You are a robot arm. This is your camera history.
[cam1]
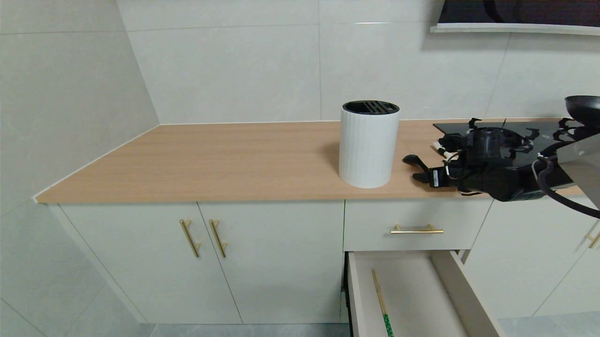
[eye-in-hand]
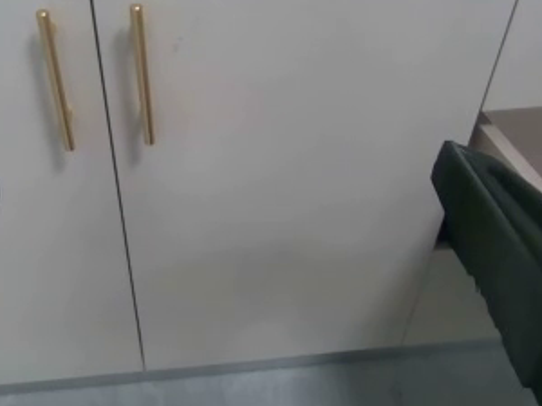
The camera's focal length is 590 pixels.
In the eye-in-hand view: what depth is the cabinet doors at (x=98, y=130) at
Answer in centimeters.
59.3 centimeters from the camera.

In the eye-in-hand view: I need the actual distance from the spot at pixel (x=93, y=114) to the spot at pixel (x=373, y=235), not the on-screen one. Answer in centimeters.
Looks like 39.5 centimeters.

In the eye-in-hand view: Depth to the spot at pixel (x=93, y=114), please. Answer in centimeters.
Around 57.8 centimeters.

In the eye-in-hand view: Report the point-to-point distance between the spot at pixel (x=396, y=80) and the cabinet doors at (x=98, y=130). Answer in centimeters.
31.3 centimeters or so.

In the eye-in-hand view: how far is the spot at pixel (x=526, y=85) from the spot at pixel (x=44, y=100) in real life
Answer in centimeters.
Straight line: 51.0 centimeters.

